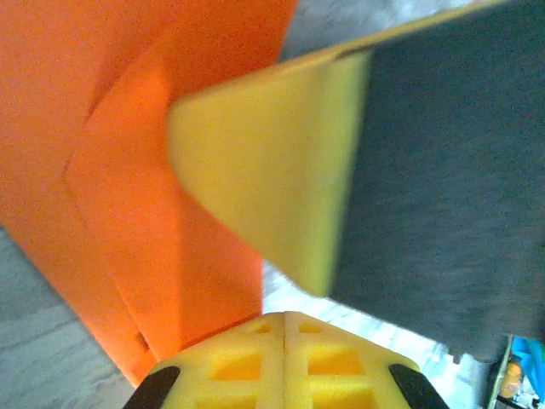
How far does the spot at pixel x=144, y=320 lie from the point of view of this shot? Tell me briefly.
About 7.2 centimeters.
More than 9 centimeters between the camera and the spot at pixel x=456, y=216?
Nope.
Could you work out the distance between the spot at pixel x=144, y=320 and the spot at pixel x=144, y=129? Tell me briefly.
4.0 centimeters
